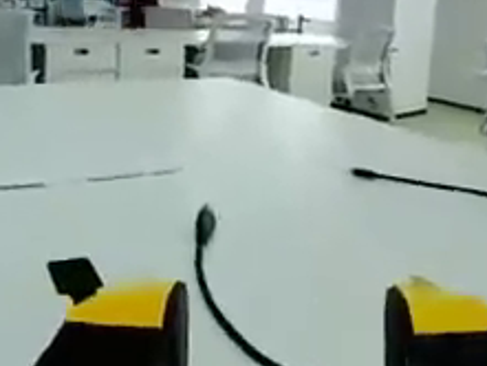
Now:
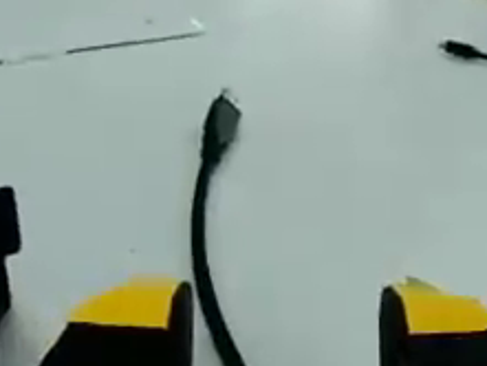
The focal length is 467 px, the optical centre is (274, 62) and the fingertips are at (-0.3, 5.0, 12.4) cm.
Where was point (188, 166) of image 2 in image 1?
[185, 253]
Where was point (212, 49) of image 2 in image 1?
[189, 182]
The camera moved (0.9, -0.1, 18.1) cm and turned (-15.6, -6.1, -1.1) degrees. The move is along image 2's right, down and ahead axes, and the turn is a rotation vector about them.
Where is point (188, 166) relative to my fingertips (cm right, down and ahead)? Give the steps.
In image 1: (185, 253)
Lens distortion: too large to triangulate
Depth by eye ≈ 21.9 cm
Right of the camera = (x - centre x) · depth / focal length = (188 - 274) · 21.9 / 467 = -4.0 cm
Down from the camera = (y - centre y) · depth / focal length = (166 - 62) · 21.9 / 467 = 4.9 cm
Offset = (right, down, depth) - fingertips = (-4.0, 4.9, 21.9) - (-0.3, 5.0, 12.4) = (-3.7, -0.1, 9.5) cm
Is that point where the fingertips would close? no
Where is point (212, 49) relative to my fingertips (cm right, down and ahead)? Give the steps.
In image 1: (189, 182)
Lens distortion: too large to triangulate
Depth by eye ≈ 36.3 cm
Right of the camera = (x - centre x) · depth / focal length = (212 - 274) · 36.3 / 467 = -4.8 cm
Down from the camera = (y - centre y) · depth / focal length = (49 - 62) · 36.3 / 467 = -1.0 cm
Offset = (right, down, depth) - fingertips = (-4.8, -1.0, 36.3) - (-0.3, 5.0, 12.4) = (-4.5, -6.0, 23.9) cm
Is that point where the fingertips would close? no
